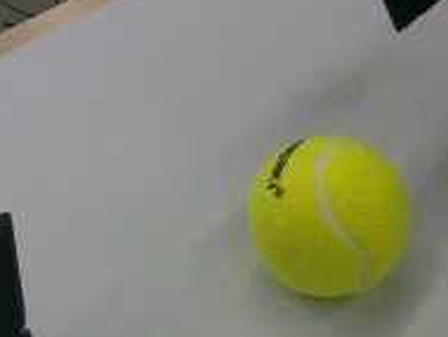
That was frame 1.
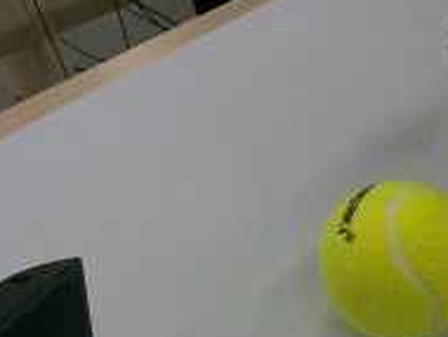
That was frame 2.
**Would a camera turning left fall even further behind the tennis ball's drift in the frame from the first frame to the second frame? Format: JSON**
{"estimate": "yes"}

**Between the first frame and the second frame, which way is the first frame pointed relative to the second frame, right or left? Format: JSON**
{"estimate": "right"}

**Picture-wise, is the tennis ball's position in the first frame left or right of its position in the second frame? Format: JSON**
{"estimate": "left"}

